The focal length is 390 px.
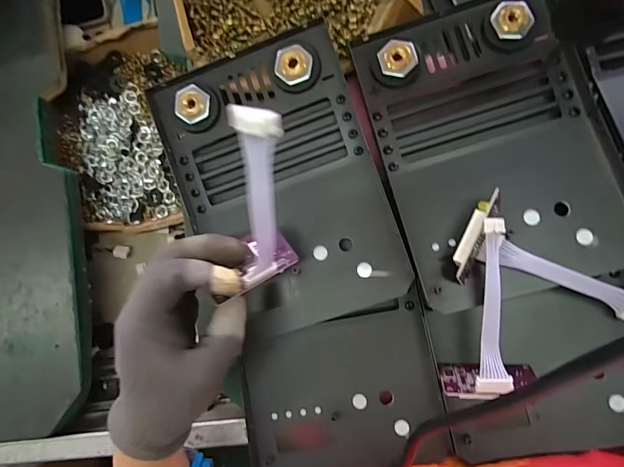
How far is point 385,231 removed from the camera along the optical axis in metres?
0.301

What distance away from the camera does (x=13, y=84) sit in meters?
0.426

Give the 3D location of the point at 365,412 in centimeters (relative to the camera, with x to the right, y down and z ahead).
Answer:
(4.2, 14.0, 30.6)

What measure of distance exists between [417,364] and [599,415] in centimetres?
12.6

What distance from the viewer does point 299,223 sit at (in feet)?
1.004

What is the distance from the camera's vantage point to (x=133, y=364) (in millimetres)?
231

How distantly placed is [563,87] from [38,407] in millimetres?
537

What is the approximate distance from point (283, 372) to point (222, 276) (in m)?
0.131

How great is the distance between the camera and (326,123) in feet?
1.010

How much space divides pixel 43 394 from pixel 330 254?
315mm

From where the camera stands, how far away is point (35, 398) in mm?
382

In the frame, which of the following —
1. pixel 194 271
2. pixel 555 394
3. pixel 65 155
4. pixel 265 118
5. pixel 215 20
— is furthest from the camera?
pixel 65 155

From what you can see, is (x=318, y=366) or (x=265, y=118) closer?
(x=265, y=118)

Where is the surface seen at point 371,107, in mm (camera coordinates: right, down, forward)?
(47, -99, 308)

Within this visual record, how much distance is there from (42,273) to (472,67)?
0.425m

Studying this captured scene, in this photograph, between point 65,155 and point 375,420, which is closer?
point 375,420

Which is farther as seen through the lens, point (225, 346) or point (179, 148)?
point (179, 148)

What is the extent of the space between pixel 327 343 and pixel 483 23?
27.4cm

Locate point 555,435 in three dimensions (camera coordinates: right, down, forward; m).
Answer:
(0.173, 0.143, 0.277)

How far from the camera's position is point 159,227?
1.377ft

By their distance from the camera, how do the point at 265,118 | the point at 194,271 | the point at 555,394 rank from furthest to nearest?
1. the point at 555,394
2. the point at 194,271
3. the point at 265,118

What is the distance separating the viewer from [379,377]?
12.19 inches

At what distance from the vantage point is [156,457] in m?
0.239
